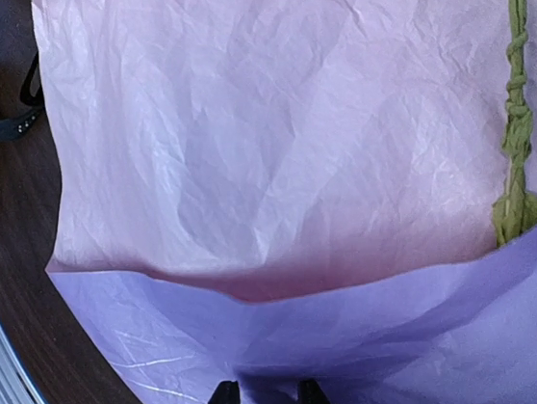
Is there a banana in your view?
No, there isn't
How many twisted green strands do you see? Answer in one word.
One
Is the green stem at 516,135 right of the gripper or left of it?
right
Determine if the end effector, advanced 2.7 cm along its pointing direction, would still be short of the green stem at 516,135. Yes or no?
no
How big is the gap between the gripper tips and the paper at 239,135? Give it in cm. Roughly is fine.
8 cm
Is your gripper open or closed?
Open
